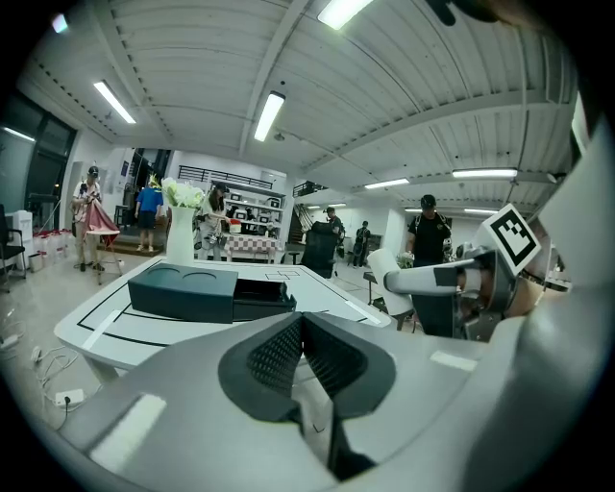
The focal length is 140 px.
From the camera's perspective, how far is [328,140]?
2.62 metres

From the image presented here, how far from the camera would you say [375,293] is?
2734 mm

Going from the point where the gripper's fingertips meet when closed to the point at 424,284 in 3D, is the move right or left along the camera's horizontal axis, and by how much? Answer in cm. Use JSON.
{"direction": "right", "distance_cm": 12.2}

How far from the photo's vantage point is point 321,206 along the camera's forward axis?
5.85 meters

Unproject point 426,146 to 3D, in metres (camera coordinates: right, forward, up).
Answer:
(2.245, 1.906, 1.810)

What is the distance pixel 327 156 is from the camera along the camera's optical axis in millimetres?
3243

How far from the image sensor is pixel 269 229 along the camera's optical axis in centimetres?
259.3

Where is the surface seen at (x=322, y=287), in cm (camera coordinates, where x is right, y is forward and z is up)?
(7.1, 58.3, -18.3)

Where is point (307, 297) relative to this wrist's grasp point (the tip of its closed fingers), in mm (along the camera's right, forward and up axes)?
(2, 366, -130)

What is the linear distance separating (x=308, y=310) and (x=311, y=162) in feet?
13.82

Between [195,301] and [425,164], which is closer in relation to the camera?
[195,301]

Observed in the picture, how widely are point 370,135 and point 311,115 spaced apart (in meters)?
1.08

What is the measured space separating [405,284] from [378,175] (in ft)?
14.70

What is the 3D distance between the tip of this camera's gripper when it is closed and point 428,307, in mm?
155

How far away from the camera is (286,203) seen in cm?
412.0

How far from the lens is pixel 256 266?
0.71 metres

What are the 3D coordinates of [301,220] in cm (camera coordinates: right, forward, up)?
(-17.3, 628.3, 102.7)

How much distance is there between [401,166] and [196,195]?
4048 millimetres

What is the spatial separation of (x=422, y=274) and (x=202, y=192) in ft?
1.80

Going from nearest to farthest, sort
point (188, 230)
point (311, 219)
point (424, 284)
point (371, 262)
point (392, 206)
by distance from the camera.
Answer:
point (424, 284), point (371, 262), point (188, 230), point (392, 206), point (311, 219)

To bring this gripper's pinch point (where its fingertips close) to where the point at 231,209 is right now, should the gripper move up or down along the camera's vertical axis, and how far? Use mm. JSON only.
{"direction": "up", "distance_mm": 978}

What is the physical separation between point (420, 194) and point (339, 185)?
2.87m

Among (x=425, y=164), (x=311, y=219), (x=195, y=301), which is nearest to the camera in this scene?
(x=195, y=301)

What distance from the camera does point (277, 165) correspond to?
3.89 metres

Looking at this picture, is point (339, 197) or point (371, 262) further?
point (339, 197)

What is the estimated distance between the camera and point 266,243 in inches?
87.34

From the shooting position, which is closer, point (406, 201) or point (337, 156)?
point (337, 156)
